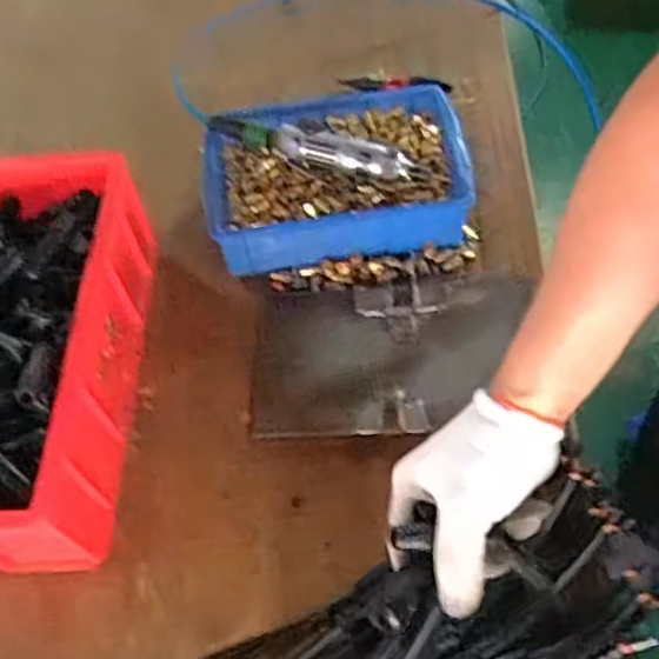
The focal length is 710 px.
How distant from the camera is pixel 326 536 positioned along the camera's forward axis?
0.642 m

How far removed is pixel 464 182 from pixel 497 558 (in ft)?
1.390

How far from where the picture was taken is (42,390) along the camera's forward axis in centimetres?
58.3

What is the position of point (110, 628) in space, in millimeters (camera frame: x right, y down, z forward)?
(-195, 266, 627)

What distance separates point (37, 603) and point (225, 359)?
290 mm

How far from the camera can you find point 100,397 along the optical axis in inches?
26.50

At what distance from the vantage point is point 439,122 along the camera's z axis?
2.745 ft

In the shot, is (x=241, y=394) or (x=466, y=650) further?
(x=241, y=394)

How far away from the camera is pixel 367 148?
786 millimetres

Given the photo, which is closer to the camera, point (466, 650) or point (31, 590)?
point (466, 650)

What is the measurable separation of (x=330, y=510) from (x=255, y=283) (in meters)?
0.284

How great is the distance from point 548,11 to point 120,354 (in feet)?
6.153

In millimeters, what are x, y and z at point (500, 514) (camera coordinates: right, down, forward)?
(107, 116, 440)

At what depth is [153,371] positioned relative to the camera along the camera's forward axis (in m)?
0.750

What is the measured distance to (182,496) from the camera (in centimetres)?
69.1

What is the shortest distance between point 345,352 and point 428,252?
0.516 ft

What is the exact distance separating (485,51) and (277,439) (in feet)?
2.293

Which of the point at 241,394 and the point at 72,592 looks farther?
the point at 241,394

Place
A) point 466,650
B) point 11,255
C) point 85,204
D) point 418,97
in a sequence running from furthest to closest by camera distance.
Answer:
point 418,97 → point 85,204 → point 11,255 → point 466,650

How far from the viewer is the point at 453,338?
73.1 centimetres

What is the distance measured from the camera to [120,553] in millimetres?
669

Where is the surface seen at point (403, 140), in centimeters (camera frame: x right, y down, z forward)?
(8.7, -22.4, 83.5)

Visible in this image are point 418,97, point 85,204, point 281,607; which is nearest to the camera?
point 281,607
